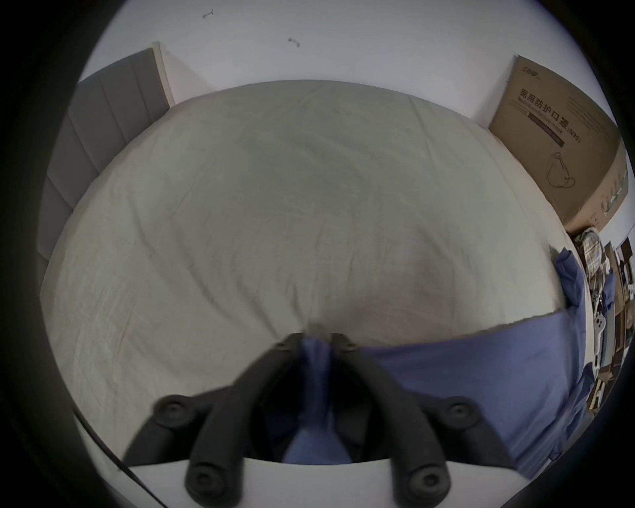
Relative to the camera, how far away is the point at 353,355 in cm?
8.0

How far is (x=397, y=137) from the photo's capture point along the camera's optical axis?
248 mm

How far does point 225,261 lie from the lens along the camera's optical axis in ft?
0.439

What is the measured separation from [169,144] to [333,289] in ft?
1.352

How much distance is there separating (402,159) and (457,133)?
0.320 meters

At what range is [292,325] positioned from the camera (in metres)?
0.114

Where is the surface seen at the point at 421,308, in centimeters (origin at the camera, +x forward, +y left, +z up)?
(12.0, -7.6, -4.0)

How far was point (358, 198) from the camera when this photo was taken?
16.9cm

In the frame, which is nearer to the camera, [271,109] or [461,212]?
[461,212]

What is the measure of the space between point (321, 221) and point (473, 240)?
160 mm

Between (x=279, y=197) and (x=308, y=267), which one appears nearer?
(x=308, y=267)

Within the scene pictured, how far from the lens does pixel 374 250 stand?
142 mm

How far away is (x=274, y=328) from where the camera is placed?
112mm

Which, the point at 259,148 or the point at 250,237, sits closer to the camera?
the point at 250,237

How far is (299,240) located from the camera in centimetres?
14.4

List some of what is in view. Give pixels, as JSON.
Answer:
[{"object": "grey headboard", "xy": [102, 137]}, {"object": "blue shirt", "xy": [480, 371]}]

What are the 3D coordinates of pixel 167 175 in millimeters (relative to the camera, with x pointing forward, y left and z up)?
(194, 214, 113)

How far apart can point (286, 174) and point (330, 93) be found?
0.394 metres
